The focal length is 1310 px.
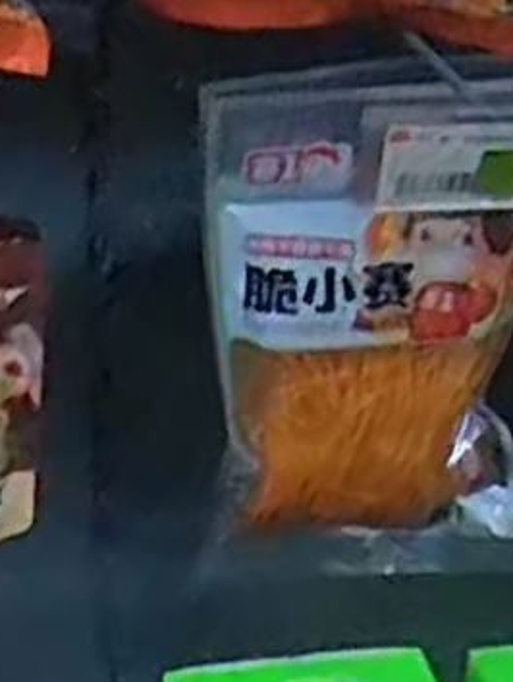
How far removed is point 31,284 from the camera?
1.970 feet

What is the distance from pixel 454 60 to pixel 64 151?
1.071ft

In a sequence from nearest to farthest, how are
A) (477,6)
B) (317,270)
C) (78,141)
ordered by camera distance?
(477,6)
(317,270)
(78,141)

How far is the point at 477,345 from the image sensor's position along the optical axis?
0.660m

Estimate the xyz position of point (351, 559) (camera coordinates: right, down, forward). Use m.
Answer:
(0.050, 0.114, 0.722)

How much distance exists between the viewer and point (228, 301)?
0.632 m

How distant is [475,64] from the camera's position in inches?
23.32

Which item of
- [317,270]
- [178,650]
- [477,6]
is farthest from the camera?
[178,650]

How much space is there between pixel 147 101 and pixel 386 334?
243 mm

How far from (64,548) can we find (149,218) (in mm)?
251

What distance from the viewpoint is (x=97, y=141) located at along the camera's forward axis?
2.700 ft

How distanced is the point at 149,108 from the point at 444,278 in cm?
24.5

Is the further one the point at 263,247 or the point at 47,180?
the point at 47,180

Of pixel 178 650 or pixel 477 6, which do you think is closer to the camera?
pixel 477 6

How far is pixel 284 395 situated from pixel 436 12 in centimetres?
20.4

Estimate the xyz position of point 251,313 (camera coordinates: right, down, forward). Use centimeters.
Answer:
(-0.2, -1.4, 63.2)

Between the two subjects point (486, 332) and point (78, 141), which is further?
point (78, 141)

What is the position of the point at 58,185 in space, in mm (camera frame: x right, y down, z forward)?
(-131, -102, 855)

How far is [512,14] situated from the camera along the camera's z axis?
0.573 meters

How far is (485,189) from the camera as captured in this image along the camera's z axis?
1.668ft

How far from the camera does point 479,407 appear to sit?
70.8 centimetres

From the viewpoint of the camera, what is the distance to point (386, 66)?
1.955 feet
